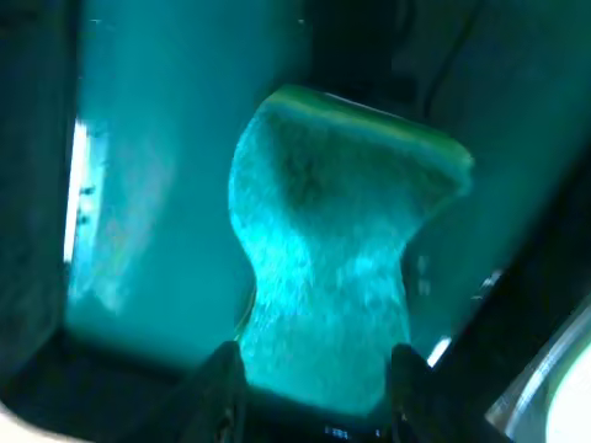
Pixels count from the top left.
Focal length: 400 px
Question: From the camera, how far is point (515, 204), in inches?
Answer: Point (515, 204) sits about 5.7in away.

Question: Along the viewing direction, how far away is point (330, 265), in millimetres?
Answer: Estimated at 134mm.

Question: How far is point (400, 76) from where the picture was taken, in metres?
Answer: Approximately 0.130m.

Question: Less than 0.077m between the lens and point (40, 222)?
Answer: no

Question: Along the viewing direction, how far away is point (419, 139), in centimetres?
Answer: It's roughly 11.4cm from the lens.

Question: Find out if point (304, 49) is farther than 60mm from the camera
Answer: yes

